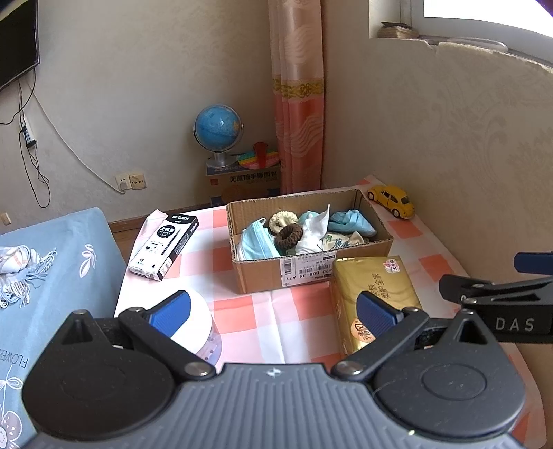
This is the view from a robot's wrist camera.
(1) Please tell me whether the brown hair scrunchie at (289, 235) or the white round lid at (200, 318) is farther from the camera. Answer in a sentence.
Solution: The brown hair scrunchie sits farther back.
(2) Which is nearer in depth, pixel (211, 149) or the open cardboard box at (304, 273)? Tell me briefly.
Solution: Going with the open cardboard box at (304, 273).
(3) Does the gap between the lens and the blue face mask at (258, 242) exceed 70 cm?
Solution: No.
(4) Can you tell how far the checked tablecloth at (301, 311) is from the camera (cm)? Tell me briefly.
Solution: About 33.1 cm.
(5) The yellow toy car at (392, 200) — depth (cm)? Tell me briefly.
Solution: Somewhere near 48.4 cm.
